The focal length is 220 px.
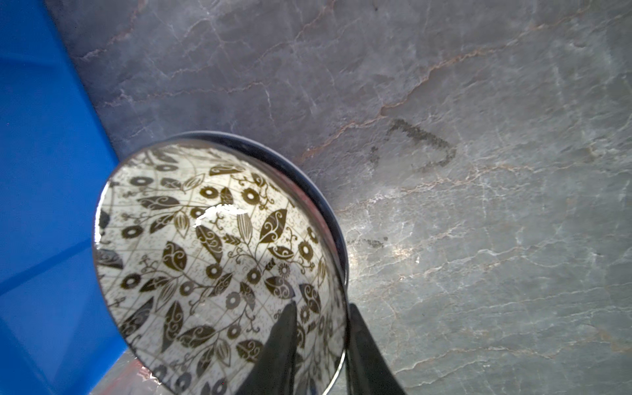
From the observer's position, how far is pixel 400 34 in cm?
11.6

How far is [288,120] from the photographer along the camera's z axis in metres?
0.137

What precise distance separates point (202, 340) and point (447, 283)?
0.160m

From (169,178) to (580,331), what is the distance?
279 mm

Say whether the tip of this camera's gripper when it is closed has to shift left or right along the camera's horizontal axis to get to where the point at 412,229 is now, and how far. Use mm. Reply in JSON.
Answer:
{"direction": "right", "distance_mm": 63}

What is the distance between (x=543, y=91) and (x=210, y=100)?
0.187 metres

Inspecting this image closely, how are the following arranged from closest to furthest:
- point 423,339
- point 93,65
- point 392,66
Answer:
point 392,66
point 93,65
point 423,339

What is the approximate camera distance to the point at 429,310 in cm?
16.8

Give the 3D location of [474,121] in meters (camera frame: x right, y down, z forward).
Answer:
(0.087, -0.036, 0.124)

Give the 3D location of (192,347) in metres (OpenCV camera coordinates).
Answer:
(-0.068, 0.078, 0.118)

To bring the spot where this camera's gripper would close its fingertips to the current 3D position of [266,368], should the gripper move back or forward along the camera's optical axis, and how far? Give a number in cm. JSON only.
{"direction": "back", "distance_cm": 3.3}

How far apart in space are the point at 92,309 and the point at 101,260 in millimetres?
54

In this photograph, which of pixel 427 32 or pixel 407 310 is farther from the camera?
pixel 407 310

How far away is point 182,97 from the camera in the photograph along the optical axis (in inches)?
5.54

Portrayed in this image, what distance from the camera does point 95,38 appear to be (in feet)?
0.448

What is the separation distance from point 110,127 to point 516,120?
0.255m

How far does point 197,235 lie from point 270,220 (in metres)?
0.045

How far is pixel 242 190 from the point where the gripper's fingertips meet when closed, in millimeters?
71

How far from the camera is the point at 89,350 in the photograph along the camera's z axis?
0.403 ft

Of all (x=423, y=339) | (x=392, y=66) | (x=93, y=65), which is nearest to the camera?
(x=392, y=66)

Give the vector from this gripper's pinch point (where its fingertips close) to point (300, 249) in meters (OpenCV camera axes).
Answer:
(-0.010, -0.019, 0.031)

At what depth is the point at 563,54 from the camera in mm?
110

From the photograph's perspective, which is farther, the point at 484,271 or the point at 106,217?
the point at 484,271

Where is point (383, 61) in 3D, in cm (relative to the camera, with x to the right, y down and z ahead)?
(3.5, -6.6, 12.1)

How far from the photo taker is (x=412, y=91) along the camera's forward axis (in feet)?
0.406

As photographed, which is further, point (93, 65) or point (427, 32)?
point (93, 65)

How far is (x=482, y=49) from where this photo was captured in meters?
0.114
